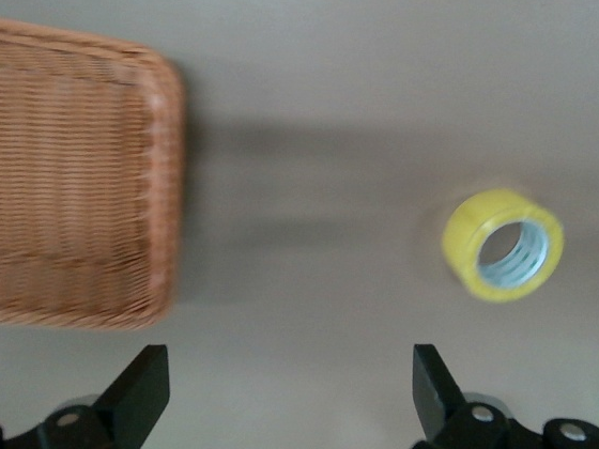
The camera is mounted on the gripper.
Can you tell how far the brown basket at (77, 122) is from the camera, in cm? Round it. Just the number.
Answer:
35
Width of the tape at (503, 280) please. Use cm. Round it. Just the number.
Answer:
11
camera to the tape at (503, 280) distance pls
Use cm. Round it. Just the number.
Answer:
44
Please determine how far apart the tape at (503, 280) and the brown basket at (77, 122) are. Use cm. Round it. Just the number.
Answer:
44
